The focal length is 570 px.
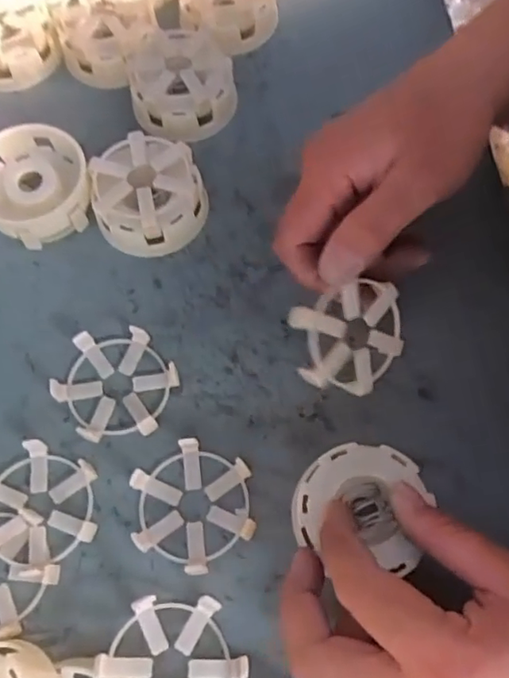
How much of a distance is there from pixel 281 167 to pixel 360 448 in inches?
7.27

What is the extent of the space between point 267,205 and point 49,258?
13.6 centimetres

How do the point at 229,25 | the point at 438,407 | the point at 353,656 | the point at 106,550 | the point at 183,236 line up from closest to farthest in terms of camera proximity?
the point at 353,656 < the point at 106,550 < the point at 438,407 < the point at 183,236 < the point at 229,25

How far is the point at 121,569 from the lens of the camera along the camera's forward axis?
271mm

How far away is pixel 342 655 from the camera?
8.16 inches

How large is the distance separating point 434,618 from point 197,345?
18.3 centimetres

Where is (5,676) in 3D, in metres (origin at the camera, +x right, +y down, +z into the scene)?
(-0.102, 0.139, 0.223)

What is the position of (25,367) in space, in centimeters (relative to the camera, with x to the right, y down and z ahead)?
(-12.8, 1.6, 31.5)

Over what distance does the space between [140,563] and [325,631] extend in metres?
0.101

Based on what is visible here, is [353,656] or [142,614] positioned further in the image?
[142,614]

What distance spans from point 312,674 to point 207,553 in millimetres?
82

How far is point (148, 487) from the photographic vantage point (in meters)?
0.285

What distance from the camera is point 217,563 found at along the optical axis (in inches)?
10.65

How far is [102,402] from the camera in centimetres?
30.3

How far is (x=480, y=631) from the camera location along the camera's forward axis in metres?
0.189

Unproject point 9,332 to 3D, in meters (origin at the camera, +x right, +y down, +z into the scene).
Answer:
(-0.140, -0.004, 0.323)

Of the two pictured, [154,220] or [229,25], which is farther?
[229,25]

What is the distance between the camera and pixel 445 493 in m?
0.282

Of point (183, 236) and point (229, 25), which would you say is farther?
point (229, 25)

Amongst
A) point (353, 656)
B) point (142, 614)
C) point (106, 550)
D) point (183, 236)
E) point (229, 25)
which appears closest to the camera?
point (353, 656)

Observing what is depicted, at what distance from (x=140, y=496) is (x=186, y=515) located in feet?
0.083

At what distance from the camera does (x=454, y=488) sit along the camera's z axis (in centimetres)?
28.3

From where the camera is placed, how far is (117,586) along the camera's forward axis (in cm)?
26.9
